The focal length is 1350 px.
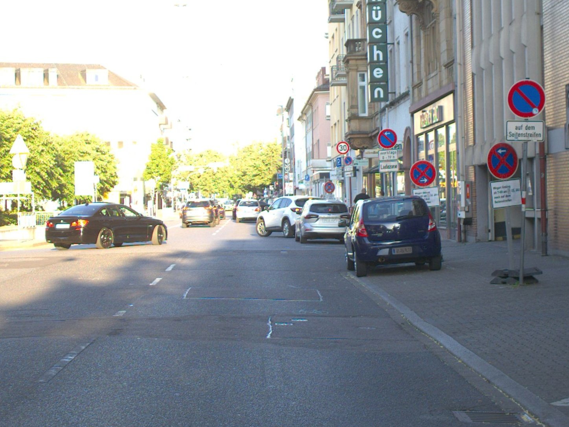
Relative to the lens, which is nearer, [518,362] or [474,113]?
[518,362]

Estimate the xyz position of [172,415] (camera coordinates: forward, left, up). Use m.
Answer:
(9.62, 0.80, -1.43)

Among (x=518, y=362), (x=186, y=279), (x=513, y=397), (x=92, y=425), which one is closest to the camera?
(x=92, y=425)

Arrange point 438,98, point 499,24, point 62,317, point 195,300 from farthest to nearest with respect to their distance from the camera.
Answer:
point 438,98 → point 499,24 → point 195,300 → point 62,317

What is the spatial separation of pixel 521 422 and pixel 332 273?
17.9m

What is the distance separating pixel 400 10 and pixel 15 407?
159 ft

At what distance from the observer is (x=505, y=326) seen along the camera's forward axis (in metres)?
16.0

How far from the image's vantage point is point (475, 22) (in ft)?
126

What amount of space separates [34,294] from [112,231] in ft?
67.0

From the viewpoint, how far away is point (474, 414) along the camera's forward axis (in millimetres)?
10055

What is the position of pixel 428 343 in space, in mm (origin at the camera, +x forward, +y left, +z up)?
(15028, -1607, -1436)

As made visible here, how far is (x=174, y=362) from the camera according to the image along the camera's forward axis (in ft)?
41.5

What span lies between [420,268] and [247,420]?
1850 cm

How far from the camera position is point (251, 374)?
1184cm

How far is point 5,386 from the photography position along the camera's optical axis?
11037 millimetres

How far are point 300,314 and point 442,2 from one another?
85.9ft

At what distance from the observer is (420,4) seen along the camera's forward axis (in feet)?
150

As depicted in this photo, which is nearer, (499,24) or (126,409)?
(126,409)

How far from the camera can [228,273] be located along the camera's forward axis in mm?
26957

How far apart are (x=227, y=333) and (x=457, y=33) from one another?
91.3 feet

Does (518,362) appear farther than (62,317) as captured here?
No

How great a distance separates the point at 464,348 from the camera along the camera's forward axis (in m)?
14.0

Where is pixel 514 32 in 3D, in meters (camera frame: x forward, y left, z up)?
(31.74, -5.39, 4.21)
